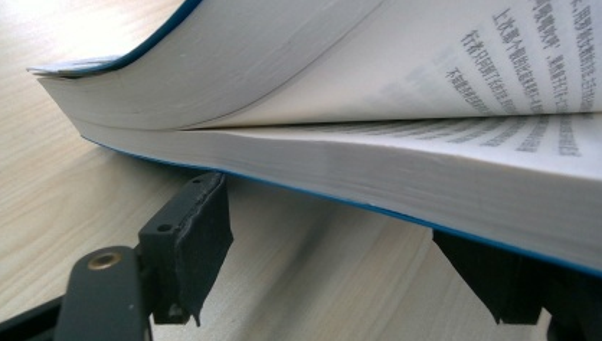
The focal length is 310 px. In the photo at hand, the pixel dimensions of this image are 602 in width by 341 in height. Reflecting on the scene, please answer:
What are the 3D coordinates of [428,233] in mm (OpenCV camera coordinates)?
(77, 38, 189)

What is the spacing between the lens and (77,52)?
9.22 inches

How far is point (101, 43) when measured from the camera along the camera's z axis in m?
0.24

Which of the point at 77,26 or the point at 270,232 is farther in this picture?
the point at 77,26

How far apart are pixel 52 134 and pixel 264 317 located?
0.17m

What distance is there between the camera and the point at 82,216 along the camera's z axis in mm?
165

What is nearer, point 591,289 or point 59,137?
point 591,289

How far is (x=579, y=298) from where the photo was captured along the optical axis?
0.06 metres

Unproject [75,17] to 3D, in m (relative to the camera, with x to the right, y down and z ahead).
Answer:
(-0.188, -0.127, 0.256)

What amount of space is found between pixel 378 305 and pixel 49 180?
19.3 centimetres

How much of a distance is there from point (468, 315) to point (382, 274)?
0.05 meters

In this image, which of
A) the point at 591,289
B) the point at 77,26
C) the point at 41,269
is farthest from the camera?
the point at 77,26

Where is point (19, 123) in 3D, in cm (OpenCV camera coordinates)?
(-17.6, -3.0, 19.2)

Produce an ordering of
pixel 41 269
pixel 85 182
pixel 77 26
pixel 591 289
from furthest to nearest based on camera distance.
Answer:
pixel 77 26 > pixel 85 182 > pixel 41 269 > pixel 591 289

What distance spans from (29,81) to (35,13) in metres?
0.09

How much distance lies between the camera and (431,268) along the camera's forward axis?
176mm

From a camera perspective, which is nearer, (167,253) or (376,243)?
(167,253)

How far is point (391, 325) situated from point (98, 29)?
0.30 metres

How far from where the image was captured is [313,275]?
0.17 meters

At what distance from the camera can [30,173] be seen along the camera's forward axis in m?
0.17

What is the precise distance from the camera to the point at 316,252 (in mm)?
172

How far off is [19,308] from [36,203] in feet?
0.18

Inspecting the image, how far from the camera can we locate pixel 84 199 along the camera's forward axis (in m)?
0.17
